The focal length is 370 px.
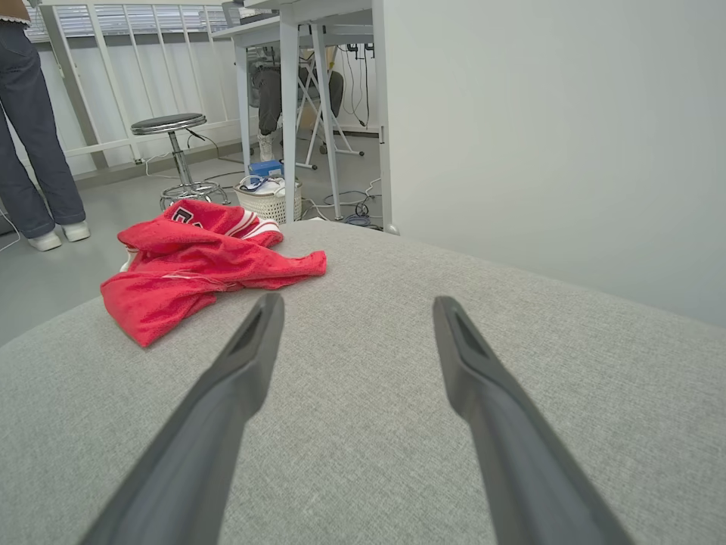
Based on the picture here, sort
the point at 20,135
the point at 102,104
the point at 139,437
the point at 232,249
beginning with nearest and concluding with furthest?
the point at 139,437
the point at 232,249
the point at 20,135
the point at 102,104

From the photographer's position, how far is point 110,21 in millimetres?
2222

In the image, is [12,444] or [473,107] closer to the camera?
[12,444]

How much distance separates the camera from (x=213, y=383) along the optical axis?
2.99 inches

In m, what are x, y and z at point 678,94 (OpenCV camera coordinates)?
(0.368, -0.208, 0.435)

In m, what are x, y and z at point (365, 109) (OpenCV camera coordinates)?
(0.018, -1.220, 2.770)

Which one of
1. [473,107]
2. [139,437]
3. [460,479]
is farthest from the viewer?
[473,107]

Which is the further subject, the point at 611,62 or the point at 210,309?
the point at 611,62

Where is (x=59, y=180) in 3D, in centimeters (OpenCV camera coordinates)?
(-126.8, -38.4, 145.7)

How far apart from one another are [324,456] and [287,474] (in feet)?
0.077

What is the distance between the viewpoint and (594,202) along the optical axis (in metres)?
0.548

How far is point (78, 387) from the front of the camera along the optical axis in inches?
11.83

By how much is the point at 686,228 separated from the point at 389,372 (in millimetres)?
465

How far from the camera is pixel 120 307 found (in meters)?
0.344

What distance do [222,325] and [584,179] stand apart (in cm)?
52.6

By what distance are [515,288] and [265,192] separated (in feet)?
4.547

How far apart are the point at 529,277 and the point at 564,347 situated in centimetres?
12.2

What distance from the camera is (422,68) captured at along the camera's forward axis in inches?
25.35

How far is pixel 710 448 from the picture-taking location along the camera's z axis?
0.207 m

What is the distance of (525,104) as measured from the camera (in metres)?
0.556

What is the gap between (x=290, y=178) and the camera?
1278mm

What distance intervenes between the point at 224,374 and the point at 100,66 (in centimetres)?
312.5

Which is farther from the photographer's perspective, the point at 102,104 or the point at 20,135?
the point at 102,104
